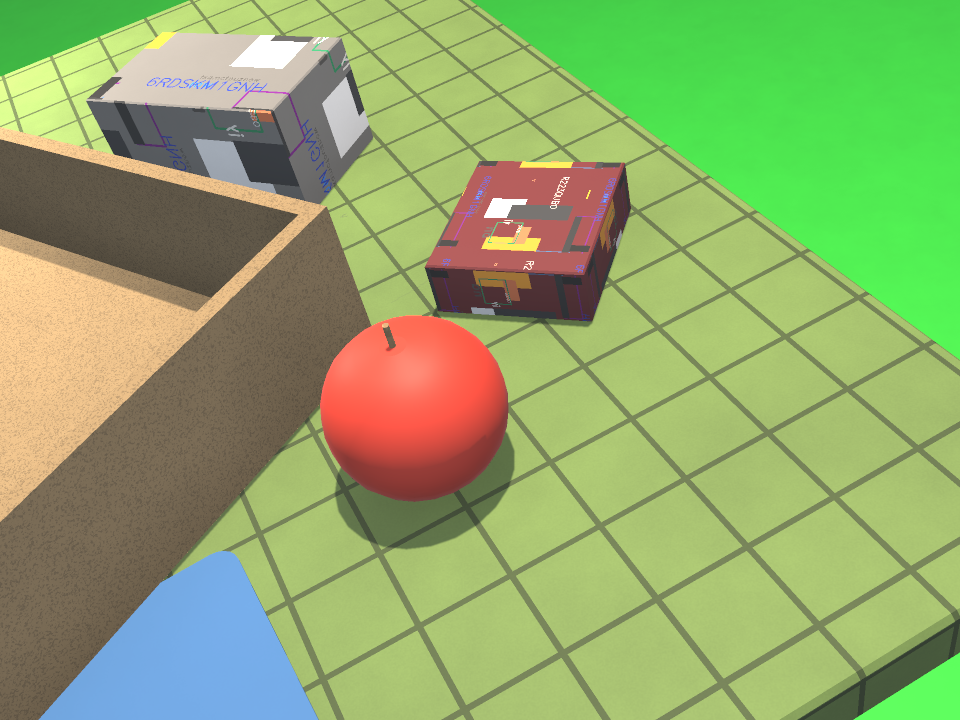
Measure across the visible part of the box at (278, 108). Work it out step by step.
Physical span ~ 14.1 cm
Edge pixels: (119, 70), (370, 131)
Span in the image = sqrt((370 - 119)**2 + (131 - 70)**2) = 258 px
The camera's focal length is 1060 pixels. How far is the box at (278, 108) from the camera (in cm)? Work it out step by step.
Distance from the camera = focal length * physical span / span in the image = 1060 * 14.1 / 258 = 57.9 cm
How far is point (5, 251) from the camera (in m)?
0.591
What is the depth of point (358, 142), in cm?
59.3
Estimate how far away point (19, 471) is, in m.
0.460
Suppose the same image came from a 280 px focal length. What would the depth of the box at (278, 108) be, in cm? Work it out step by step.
Distance from the camera = focal length * physical span / span in the image = 280 * 14.1 / 258 = 15.3 cm
